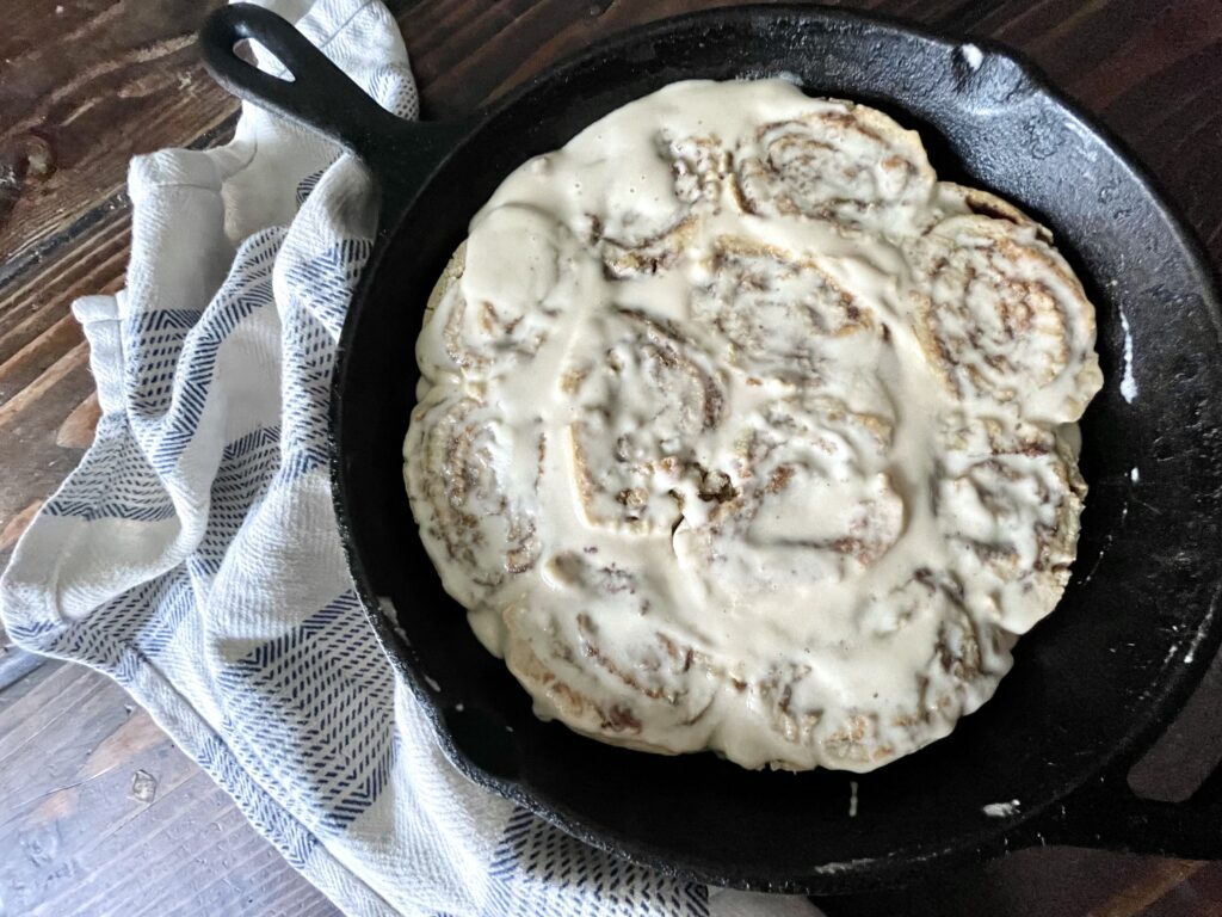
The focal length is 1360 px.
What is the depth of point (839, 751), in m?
0.478
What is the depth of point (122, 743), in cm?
59.1
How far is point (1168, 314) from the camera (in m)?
0.493
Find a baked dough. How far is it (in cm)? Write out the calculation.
Position in the image: (752, 428)
Opposite edges: (498, 194), (1006, 668)
Size in the image = sqrt((1006 - 498)^2 + (668 - 194)^2) = 695 px
Physical size: about 25.2 cm
Depth = focal length * physical size / size in the image = 1360 * 25.2 / 695 = 49.3 cm
